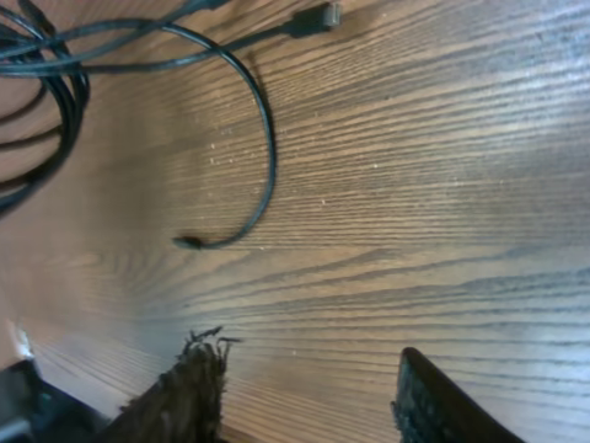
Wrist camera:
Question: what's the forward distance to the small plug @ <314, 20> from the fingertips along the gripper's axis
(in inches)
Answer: 6.3

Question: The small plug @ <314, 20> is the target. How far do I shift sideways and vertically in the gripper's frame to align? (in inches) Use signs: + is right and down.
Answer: (-0.1, -3.1)

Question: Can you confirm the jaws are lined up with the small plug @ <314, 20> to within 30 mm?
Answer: No.

